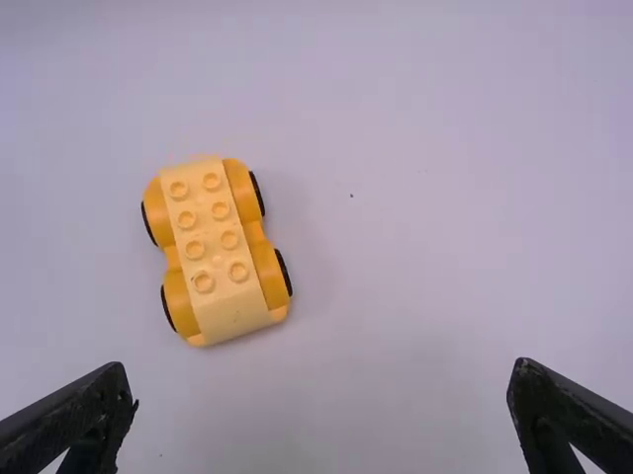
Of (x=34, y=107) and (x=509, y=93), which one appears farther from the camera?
(x=509, y=93)

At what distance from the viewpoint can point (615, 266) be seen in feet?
0.772

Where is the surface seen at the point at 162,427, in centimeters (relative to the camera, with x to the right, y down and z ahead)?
(-7.6, 9.1, 18.7)

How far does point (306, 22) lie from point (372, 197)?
145 mm

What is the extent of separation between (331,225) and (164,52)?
6.53 inches

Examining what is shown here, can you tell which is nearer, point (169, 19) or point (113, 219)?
point (113, 219)

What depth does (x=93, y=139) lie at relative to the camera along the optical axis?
235mm

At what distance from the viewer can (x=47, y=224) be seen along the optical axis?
0.708 feet

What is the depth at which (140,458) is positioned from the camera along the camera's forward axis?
0.182m

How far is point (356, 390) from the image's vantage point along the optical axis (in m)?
0.200

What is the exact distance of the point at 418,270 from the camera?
0.224 meters

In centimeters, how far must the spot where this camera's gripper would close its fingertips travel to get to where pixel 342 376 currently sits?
11.3

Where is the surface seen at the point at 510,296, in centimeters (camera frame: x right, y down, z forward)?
(11.2, 3.2, 22.3)

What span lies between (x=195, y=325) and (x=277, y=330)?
4.7cm

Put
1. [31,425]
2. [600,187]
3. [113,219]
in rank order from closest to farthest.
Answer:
[31,425] → [113,219] → [600,187]

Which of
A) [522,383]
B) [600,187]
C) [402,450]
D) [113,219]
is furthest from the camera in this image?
[600,187]

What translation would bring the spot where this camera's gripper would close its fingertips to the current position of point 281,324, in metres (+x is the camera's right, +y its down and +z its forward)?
(-0.020, 0.010, 0.113)

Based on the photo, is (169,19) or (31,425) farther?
(169,19)

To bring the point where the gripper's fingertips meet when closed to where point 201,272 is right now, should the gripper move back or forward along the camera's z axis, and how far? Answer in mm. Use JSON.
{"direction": "forward", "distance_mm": 79}

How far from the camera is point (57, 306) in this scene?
202 mm

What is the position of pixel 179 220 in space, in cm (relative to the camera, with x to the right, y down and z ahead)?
(-6.5, -1.0, 18.3)

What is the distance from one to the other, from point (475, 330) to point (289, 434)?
11.4 centimetres

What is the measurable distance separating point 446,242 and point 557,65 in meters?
0.175

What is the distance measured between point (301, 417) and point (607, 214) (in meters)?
0.228

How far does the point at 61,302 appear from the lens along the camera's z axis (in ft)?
0.665

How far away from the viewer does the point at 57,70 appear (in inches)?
9.80

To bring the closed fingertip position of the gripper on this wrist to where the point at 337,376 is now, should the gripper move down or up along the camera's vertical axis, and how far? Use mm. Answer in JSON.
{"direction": "down", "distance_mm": 36}
